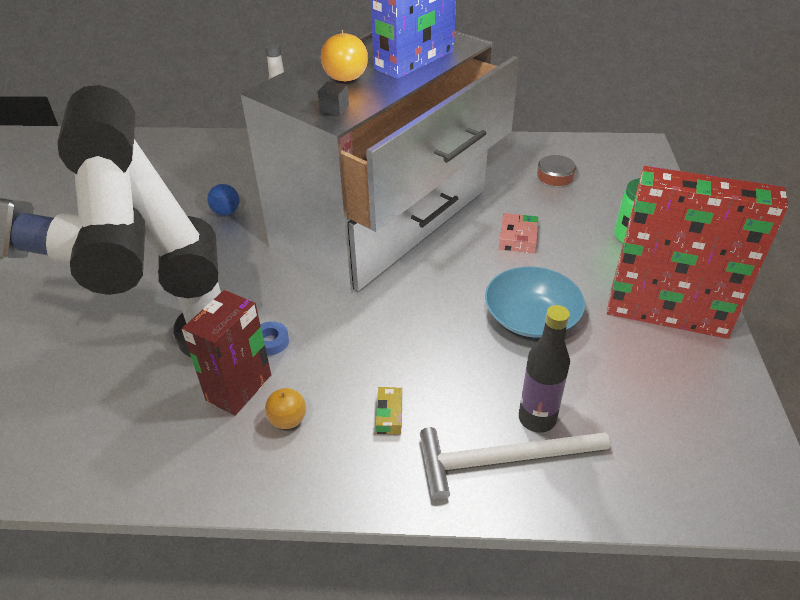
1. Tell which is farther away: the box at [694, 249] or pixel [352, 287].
Between pixel [352, 287] and the box at [694, 249], the one that lies farther from the camera is pixel [352, 287].
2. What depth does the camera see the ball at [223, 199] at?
The distance from the camera to the ball at [223, 199] is 1.45 m.
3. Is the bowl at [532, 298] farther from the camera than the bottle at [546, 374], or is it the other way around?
Of the bowl at [532, 298] and the bottle at [546, 374], the one with the larger depth is the bowl.
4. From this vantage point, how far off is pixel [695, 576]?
The estimated depth of pixel [695, 576] from the camera is 1.80 m.
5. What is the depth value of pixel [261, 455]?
The picture puts pixel [261, 455] at a depth of 1.05 m.
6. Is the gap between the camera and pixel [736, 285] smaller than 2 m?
Yes
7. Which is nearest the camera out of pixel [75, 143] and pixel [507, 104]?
Between pixel [75, 143] and pixel [507, 104], the one closer to the camera is pixel [75, 143].
